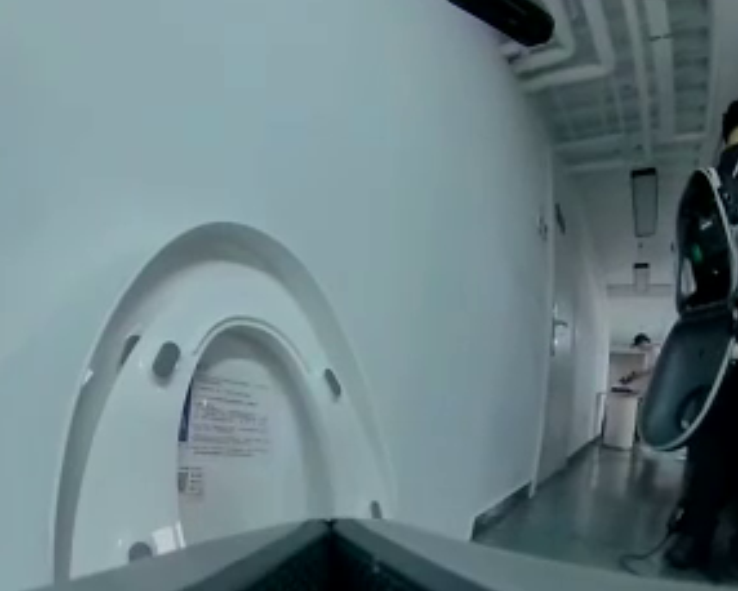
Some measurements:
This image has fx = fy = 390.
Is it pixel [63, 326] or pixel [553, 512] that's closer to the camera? pixel [63, 326]
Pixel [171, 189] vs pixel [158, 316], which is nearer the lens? pixel [158, 316]
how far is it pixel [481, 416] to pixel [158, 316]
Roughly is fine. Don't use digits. one thousand one hundred eighty millimetres
